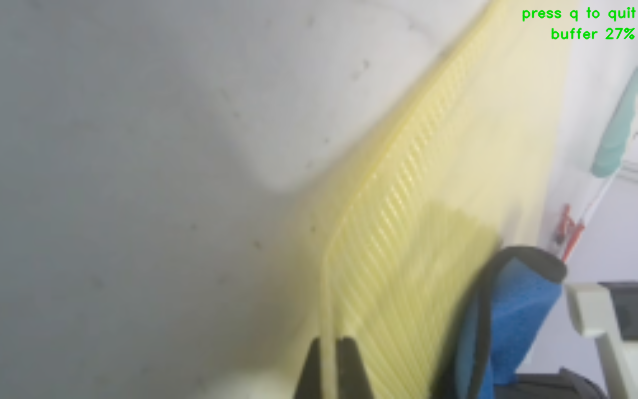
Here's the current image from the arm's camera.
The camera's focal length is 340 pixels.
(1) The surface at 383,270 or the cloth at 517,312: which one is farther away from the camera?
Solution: The cloth at 517,312.
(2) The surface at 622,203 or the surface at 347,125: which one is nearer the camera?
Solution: The surface at 347,125.
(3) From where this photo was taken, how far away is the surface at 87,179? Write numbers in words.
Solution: Fifty-one millimetres.
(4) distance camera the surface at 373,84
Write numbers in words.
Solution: Eighty-two millimetres.
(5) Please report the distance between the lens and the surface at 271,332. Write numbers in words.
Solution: Ninety-five millimetres.
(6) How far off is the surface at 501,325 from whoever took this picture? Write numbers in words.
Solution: Two hundred twenty-seven millimetres.
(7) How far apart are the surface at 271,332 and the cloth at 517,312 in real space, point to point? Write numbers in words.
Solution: One hundred ninety-three millimetres.
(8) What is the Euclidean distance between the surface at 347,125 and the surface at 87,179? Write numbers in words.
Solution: Fifty-three millimetres.
